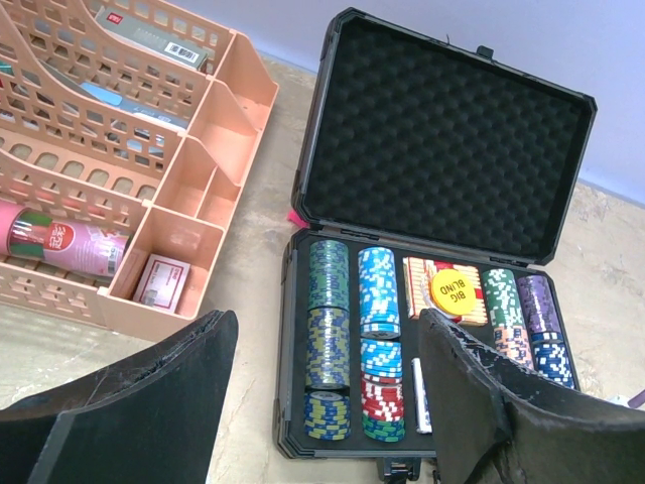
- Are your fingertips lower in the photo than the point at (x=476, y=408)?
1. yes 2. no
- 2. no
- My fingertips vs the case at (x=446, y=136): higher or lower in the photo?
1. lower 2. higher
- 1. lower
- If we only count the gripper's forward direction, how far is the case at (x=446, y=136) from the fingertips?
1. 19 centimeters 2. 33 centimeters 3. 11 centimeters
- 2. 33 centimeters
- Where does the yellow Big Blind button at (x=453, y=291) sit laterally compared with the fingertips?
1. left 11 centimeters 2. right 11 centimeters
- 2. right 11 centimeters
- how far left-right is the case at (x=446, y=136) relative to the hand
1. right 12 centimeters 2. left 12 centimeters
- 1. right 12 centimeters
